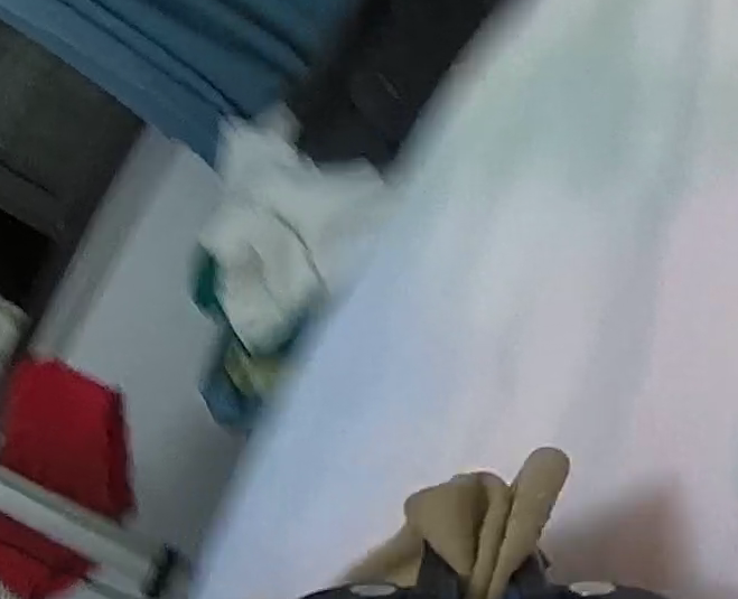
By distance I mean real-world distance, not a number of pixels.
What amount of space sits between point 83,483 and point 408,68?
0.72 m

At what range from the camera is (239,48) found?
4.635 ft

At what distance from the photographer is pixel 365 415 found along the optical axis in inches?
12.21

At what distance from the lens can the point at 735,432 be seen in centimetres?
14.9

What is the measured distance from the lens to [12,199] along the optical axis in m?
1.55

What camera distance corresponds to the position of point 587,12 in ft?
1.06

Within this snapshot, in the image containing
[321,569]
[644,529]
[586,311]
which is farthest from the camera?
[321,569]

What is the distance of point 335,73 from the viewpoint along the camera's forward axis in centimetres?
104.1

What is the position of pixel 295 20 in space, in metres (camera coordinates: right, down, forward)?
(-0.139, -0.495, 1.422)

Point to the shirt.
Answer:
(514, 522)

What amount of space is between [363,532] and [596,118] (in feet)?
0.52

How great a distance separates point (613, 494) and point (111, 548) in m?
0.89

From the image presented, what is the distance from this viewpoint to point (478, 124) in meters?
0.37

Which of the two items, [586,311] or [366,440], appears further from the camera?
[366,440]

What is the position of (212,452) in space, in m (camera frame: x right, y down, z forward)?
(-0.295, 0.281, 1.517)

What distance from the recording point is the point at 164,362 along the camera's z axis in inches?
59.04

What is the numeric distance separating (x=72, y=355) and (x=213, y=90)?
54.2 cm

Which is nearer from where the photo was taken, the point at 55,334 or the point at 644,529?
the point at 644,529
